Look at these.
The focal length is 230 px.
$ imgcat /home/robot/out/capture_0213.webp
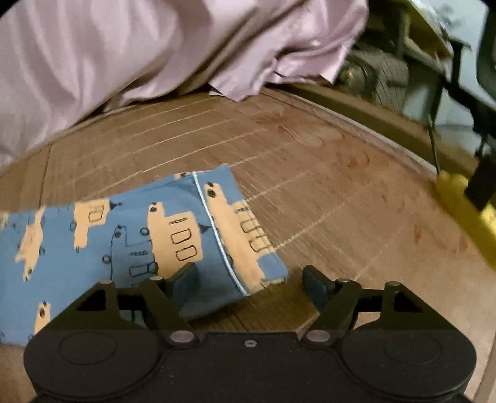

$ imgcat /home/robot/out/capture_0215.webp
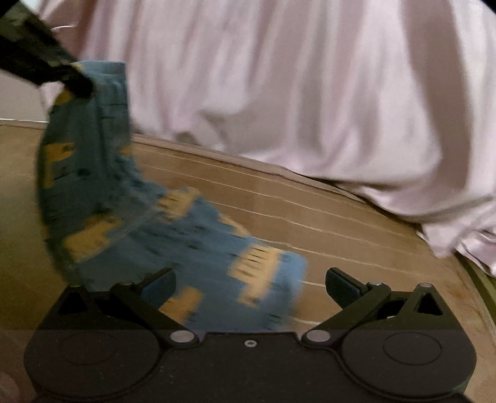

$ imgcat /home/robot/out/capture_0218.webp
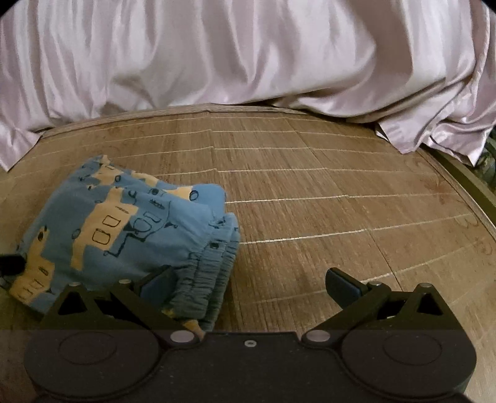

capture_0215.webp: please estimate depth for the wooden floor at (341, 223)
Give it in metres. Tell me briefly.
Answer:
Depth: 0.404 m.
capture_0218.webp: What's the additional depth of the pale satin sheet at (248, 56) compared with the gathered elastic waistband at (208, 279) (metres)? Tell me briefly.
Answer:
About 0.244 m.
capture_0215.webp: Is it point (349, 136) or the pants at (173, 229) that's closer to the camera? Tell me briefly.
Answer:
The pants at (173, 229) is nearer.
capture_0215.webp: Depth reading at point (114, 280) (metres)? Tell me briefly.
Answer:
I'd estimate 0.184 m.
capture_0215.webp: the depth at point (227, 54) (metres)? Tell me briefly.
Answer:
About 0.385 m.
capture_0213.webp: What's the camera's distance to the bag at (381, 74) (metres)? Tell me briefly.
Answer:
Around 0.387 m.
